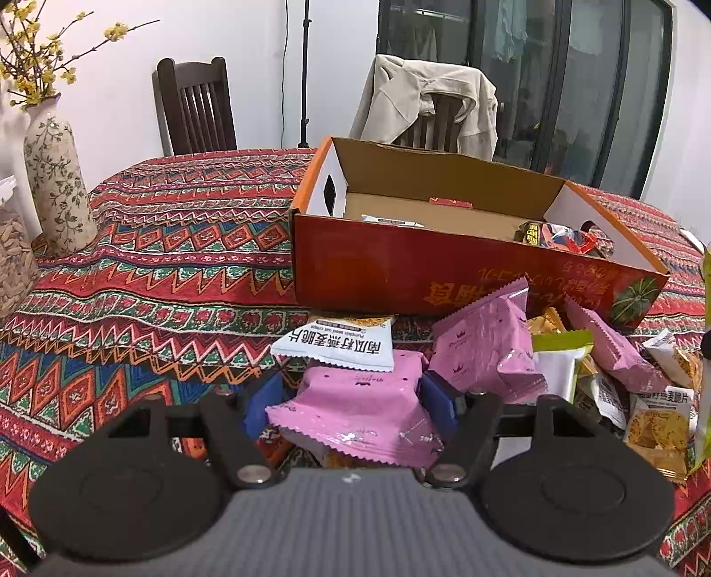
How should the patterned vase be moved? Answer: Slowly, kept upright, with a steady hold.
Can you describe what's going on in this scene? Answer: A gripper is reaching over a table covered with a colourful patterned cloth, where wrapped snacks lie in front of an open cardboard box. A vase of yellow flowers stands to the left. Behind the table are dark wooden chairs and tall dark-framed glass panels.
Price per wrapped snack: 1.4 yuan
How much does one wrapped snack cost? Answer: One wrapped snack costs 1.4 yuan.
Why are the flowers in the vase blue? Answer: The flowers in the vase are actually yellow, not blue.
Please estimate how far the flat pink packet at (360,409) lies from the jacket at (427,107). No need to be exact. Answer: around 125 centimeters
